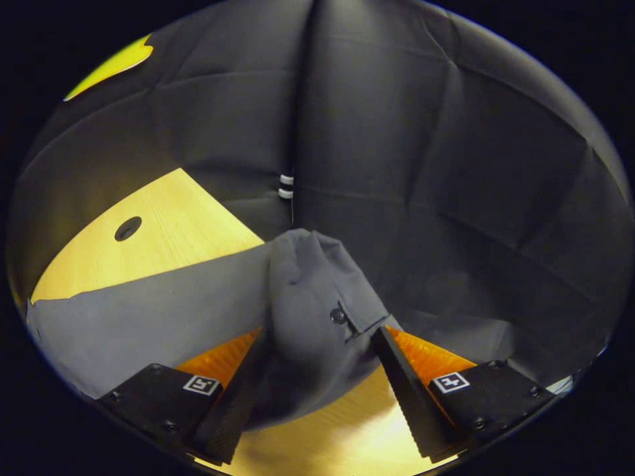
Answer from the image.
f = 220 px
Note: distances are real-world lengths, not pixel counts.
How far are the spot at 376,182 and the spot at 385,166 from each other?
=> 4.4 centimeters
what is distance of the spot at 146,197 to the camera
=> 28.9 centimeters
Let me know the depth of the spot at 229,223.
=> 23.7 centimeters
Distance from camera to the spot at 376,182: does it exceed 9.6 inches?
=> yep
